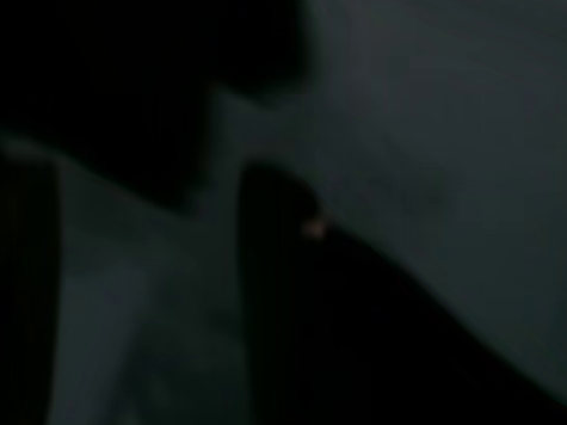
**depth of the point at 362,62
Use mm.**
312 millimeters

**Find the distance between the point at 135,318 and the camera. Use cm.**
25.3 centimeters

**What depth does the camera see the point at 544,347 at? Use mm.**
275 millimeters

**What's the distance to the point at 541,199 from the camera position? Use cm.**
29.9 centimeters

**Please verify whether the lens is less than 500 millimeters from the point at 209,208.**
yes

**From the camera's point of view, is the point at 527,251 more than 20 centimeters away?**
yes

